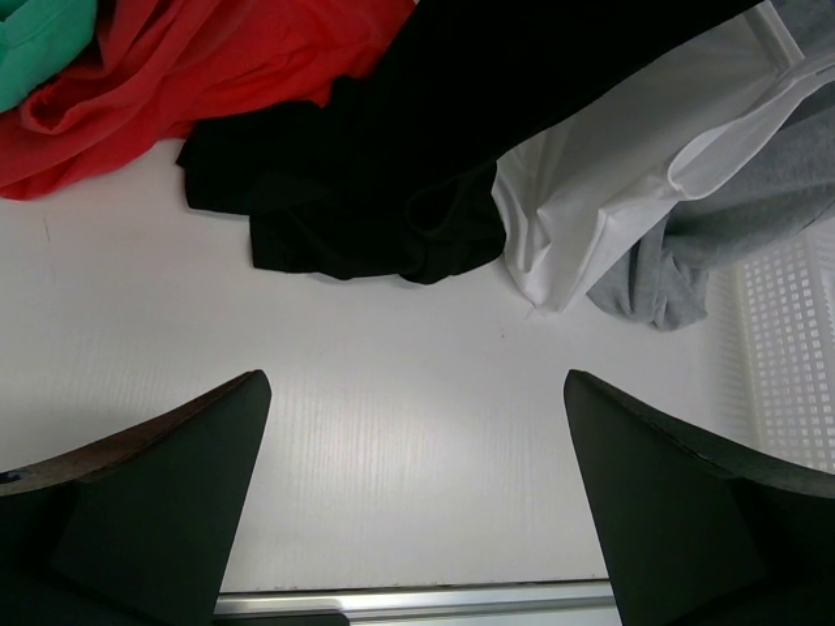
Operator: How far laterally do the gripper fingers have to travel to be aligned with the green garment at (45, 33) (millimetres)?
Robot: left: 165
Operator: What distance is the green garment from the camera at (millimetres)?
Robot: 224
